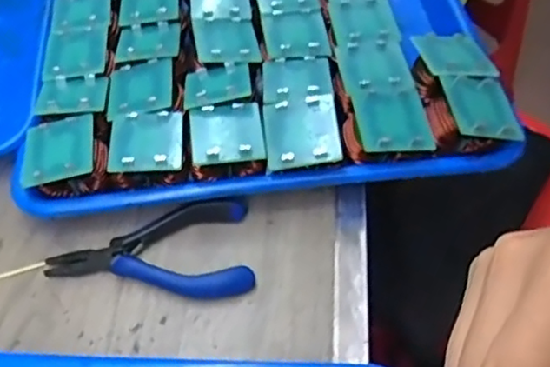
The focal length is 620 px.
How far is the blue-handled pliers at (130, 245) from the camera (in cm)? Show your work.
Opposite edges: (44, 273), (245, 200)
Real size across the view ≈ 13.2 cm
Size in the image = √((245 - 44)² + (273 - 200)²) = 214 px
Depth = focal length × real size / size in the image = 620 × 13.2 / 214 = 38.2 cm
